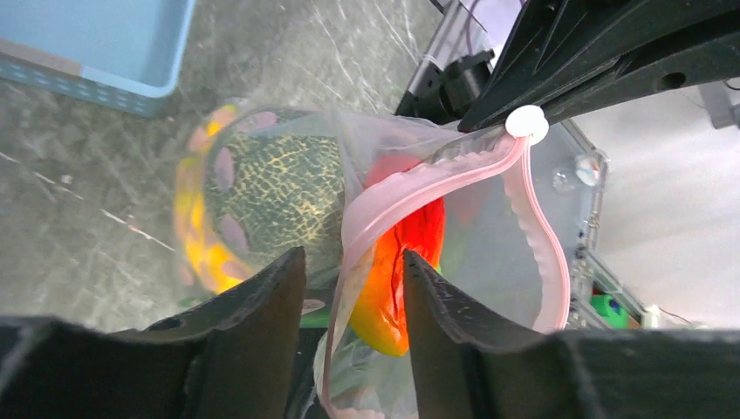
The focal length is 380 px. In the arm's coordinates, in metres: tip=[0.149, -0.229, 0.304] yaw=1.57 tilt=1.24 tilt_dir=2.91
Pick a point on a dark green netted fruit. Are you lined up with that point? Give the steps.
Dark green netted fruit: at (280, 188)
Where the gripper would land if lowered vertically: (205, 294)
Offset right in the picture ≈ -0.018 m, ignoring height (the point only appears right of the landing spot because of the viewpoint)
Offset up in the picture ≈ 0.036 m
Picture right, in the arm's axes = (cos(yaw), sin(yaw)) = (cos(1.57), sin(1.57)) = (0.001, 1.000)
Picture up, in the arm's axes = (-sin(yaw), cos(yaw)) = (-1.000, 0.001)
Move = offset right * picture right + offset up * picture up = -0.018 * (0.001, 1.000) + 0.036 * (-1.000, 0.001) = (-0.036, -0.018) m
New position = tip + move = (0.149, -0.229) + (-0.036, -0.018) = (0.113, -0.247) m
Length of the move = sqrt((-0.036)^2 + (-0.018)^2) = 0.040 m
Lined up (within 0.02 m)? 0.040 >= 0.02, so no
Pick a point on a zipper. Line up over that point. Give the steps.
Zipper: at (436, 170)
Where the gripper would land if lowered vertically: (205, 294)
Offset right in the picture ≈ 0.015 m
Offset up in the picture ≈ 0.029 m
Picture right, in the arm's axes = (cos(yaw), sin(yaw)) = (cos(1.57), sin(1.57)) = (0.001, 1.000)
Picture up, in the arm's axes = (-sin(yaw), cos(yaw)) = (-1.000, 0.001)
Move = offset right * picture right + offset up * picture up = 0.015 * (0.001, 1.000) + 0.029 * (-1.000, 0.001) = (-0.029, 0.015) m
New position = tip + move = (0.149, -0.229) + (-0.029, 0.015) = (0.120, -0.214) m
Length of the move = sqrt((-0.029)^2 + 0.015^2) = 0.033 m
Already lined up (within 0.02 m)? 0.033 >= 0.02, so no
